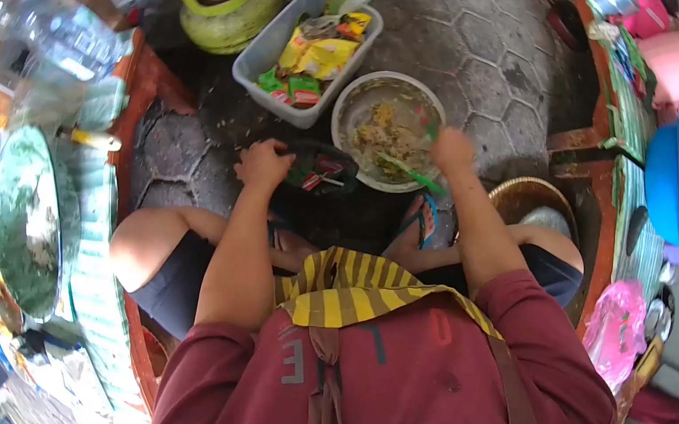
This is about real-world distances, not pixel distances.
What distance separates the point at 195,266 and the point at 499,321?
14.82 inches

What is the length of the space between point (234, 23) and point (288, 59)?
0.507 feet

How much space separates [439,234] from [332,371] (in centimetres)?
59.7

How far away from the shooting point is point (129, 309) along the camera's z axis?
1.086 feet

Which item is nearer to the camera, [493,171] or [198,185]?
[198,185]

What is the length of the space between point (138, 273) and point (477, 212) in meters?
0.48

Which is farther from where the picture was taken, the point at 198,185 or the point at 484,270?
the point at 198,185

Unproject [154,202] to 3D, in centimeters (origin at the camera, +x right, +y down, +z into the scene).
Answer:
(-49.1, -2.7, 60.2)

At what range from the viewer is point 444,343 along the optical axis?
204 mm

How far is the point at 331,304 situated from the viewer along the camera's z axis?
251 mm

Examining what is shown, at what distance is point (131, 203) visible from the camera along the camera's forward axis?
23.10 inches

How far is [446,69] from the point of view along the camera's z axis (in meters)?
0.67

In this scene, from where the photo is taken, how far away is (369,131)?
2.094 feet

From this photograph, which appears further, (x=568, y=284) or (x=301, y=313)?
(x=568, y=284)

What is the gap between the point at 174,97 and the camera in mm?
517

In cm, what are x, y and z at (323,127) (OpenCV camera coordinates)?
(-3.7, -19.8, 61.8)

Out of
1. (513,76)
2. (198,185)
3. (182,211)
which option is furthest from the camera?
(513,76)

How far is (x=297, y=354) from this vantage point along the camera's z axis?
191 mm

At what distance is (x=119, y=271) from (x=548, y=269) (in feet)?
2.03

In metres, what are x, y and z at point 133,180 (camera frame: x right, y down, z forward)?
(-0.559, -0.088, 0.579)

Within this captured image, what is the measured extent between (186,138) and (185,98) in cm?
10.8

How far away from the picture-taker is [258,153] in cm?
41.7

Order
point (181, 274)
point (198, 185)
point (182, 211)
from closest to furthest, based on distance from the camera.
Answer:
1. point (181, 274)
2. point (182, 211)
3. point (198, 185)
